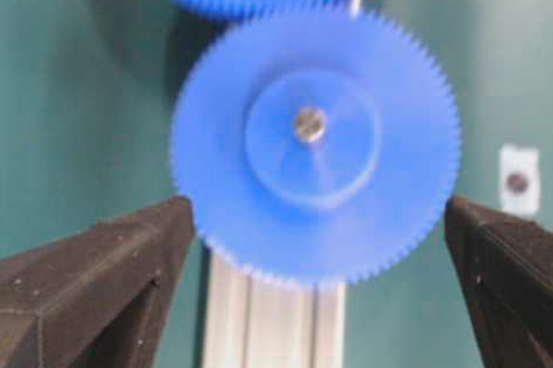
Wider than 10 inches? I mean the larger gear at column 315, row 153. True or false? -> False.
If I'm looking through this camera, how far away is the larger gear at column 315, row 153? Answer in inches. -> In camera coordinates, the larger gear at column 315, row 153 has a depth of 11.9 inches.
